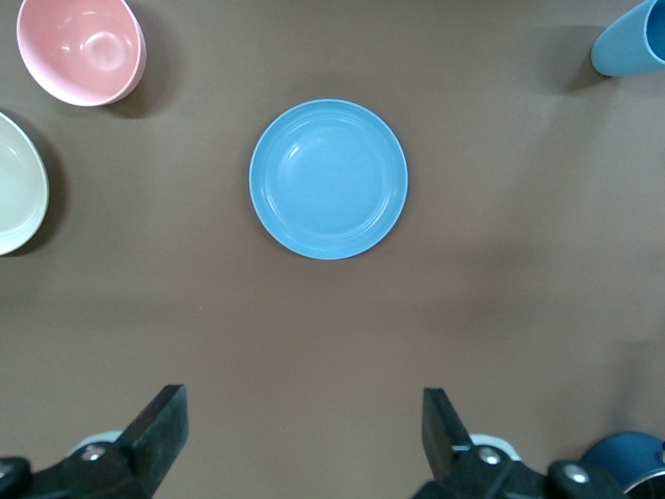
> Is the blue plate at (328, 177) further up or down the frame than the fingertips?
In the frame, the blue plate at (328, 177) appears further up.
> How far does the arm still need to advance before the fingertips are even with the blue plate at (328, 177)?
14.8 inches in the pointing direction.
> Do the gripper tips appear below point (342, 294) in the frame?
Yes.
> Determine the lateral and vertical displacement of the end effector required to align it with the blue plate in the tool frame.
The offset is 0.2 inches right and 4.5 inches up.
